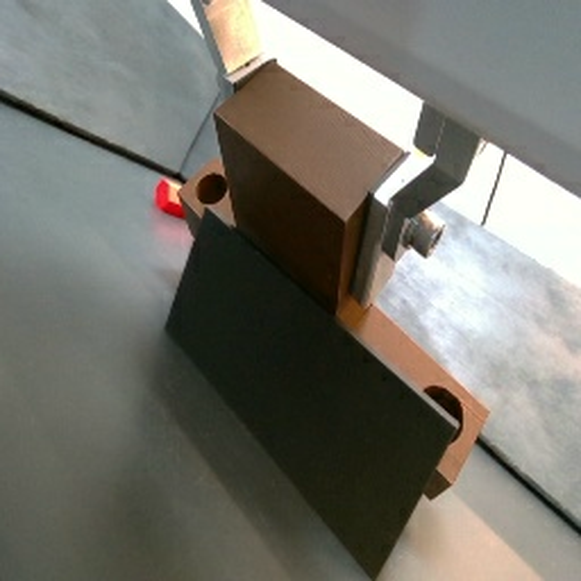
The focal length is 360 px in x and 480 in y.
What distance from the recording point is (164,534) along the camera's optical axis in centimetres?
9.1

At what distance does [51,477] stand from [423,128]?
0.114 m

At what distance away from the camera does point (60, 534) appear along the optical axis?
0.254ft

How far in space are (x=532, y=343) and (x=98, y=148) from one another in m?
0.472

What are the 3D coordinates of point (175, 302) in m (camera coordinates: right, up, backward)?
(-0.051, -0.003, -0.167)

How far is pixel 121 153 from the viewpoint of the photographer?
42.0 centimetres

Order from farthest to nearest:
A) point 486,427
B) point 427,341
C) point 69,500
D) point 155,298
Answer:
1. point 427,341
2. point 486,427
3. point 155,298
4. point 69,500

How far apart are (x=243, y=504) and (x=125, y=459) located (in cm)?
3.8

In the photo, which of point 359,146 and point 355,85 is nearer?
point 359,146

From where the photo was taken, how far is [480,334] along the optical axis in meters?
0.353

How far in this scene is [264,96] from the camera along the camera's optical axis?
0.431 ft

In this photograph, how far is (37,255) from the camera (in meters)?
0.158

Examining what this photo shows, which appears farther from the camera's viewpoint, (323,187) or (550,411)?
(550,411)

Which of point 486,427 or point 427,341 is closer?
point 486,427

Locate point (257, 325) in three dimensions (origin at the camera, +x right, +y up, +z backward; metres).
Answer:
(-0.011, -0.010, -0.144)

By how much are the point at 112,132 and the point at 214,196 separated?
24.6cm

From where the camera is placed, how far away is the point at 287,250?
13.9cm

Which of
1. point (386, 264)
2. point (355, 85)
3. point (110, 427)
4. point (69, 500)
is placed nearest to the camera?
point (69, 500)

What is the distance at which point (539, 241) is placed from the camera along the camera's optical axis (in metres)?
0.538

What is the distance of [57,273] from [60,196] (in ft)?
0.292

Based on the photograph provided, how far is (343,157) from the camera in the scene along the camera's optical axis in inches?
4.56

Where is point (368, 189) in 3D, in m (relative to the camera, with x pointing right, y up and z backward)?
(0.026, 0.024, -0.109)

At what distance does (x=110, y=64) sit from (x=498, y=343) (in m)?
0.478
